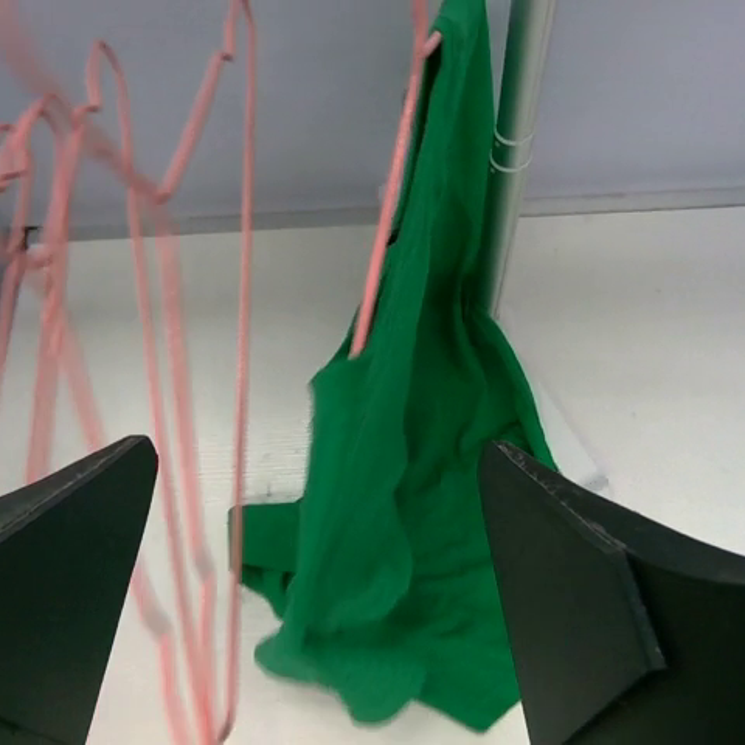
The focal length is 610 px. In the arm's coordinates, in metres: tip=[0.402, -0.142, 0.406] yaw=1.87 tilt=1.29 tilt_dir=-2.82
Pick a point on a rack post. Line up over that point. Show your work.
Rack post: at (516, 140)
Spot straight below the gripper: (365, 586)
Offset right in the picture ≈ 0.093 m
Offset up in the picture ≈ 0.205 m
Picture right, in the arm's axes = (cos(yaw), sin(yaw)) = (cos(1.87), sin(1.87)) = (-0.295, 0.956)
Picture up, in the arm's axes = (-sin(yaw), cos(yaw)) = (-0.956, -0.295)
Move = offset right × picture right + offset up × picture up = 0.093 × (-0.295, 0.956) + 0.205 × (-0.956, -0.295) = (-0.223, 0.028) m
Goal = tip + move = (0.402, -0.142) + (-0.223, 0.028) = (0.179, -0.114) m
Length of the move = √((-0.223)² + 0.028²) = 0.225 m
Lined up already (within 0.02 m)? 0.225 ≥ 0.02, so no
